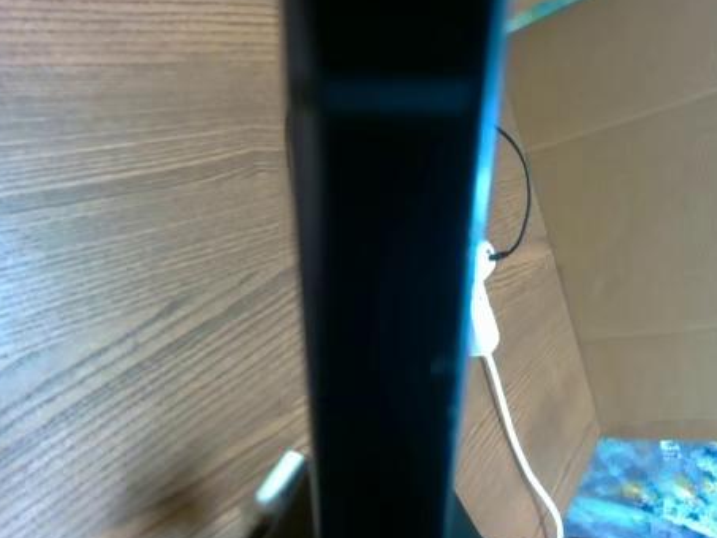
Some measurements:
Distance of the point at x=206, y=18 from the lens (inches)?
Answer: It's 17.9 inches away.
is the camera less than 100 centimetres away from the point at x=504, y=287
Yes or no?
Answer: yes
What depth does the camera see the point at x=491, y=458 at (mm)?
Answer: The point at x=491, y=458 sits about 677 millimetres away.
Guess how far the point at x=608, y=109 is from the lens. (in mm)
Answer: Around 849 millimetres.
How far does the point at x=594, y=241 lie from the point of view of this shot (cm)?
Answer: Depth: 91.9 centimetres.
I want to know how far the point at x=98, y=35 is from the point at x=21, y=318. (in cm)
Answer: approx 21.0 centimetres
